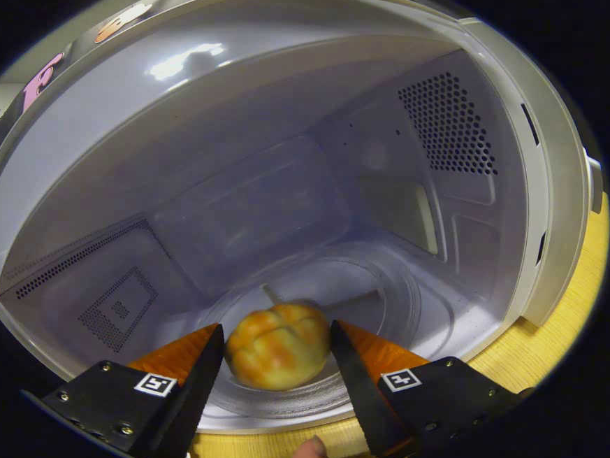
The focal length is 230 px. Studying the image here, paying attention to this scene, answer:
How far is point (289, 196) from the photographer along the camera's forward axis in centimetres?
26.4

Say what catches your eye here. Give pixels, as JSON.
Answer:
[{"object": "wooden table", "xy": [529, 356]}, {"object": "open microwave", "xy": [550, 184]}, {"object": "glass turntable", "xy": [382, 296]}, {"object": "bun", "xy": [279, 356]}]

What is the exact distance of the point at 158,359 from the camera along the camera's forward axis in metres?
0.072

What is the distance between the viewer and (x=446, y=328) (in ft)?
0.378

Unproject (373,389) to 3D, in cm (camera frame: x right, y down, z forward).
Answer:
(2.8, 6.7, 6.2)

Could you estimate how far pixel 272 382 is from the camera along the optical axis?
9.0cm

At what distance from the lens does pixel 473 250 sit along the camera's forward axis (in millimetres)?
120

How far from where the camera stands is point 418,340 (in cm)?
12.0

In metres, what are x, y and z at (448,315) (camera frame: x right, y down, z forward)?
(0.099, 0.064, 0.122)

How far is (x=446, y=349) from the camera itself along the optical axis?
10.1 cm

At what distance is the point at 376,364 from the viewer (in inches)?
3.03
